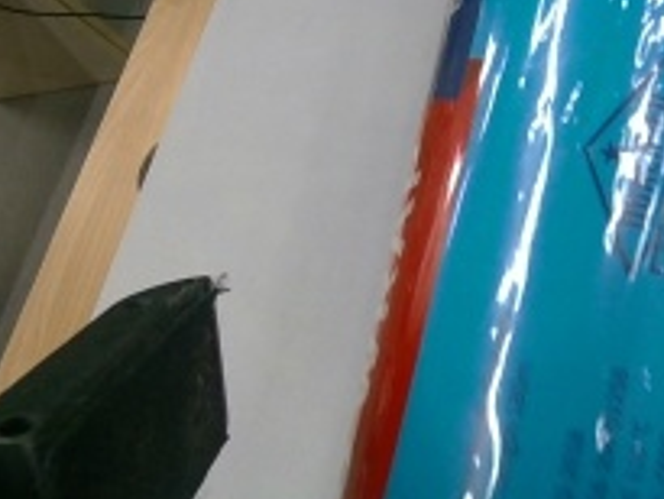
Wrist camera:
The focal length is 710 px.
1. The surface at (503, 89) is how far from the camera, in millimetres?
98 millimetres.
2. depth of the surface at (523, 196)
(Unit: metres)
Roughly 0.092 metres.
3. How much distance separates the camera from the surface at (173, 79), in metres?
Depth: 0.491 metres.
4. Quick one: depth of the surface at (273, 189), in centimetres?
The surface at (273, 189) sits about 36.5 centimetres away.
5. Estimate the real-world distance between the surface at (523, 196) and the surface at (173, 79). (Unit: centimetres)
They're about 43.1 centimetres apart.
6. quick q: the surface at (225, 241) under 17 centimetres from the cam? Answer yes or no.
no
